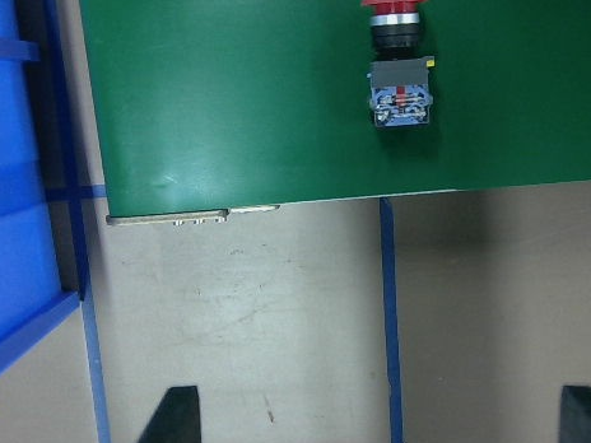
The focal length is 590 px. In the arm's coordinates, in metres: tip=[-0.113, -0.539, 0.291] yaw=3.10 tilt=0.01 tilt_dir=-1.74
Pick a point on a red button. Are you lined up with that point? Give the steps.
Red button: pixel (399, 56)
Spot straight below the gripper: (358, 220)
Offset right in the picture ≈ 0.025 m
Offset up in the picture ≈ 0.116 m
Picture right, in the arm's axes = (cos(yaw), sin(yaw)) = (cos(3.10), sin(3.10)) = (-0.999, 0.042)
Picture up, in the arm's axes = (-sin(yaw), cos(yaw)) = (-0.042, -0.999)
Move = offset right × picture right + offset up × picture up = 0.025 × (-0.999, 0.042) + 0.116 × (-0.042, -0.999) = (-0.030, -0.115) m
Goal = tip + move = (-0.113, -0.539) + (-0.030, -0.115) = (-0.143, -0.654) m
Length of the move = √((-0.030)² + (-0.115)²) = 0.119 m
Lined up (within 0.02 m)? 0.119 ≥ 0.02, so no
